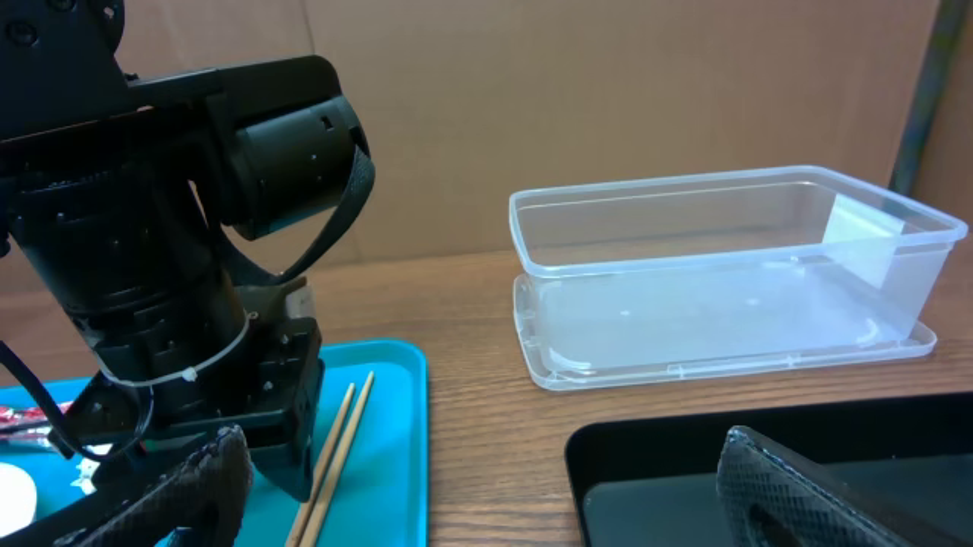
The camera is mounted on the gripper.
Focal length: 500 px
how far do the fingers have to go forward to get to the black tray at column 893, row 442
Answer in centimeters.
15.6
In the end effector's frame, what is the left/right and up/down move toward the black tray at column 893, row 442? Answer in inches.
9.8 to the right, then 5.8 down
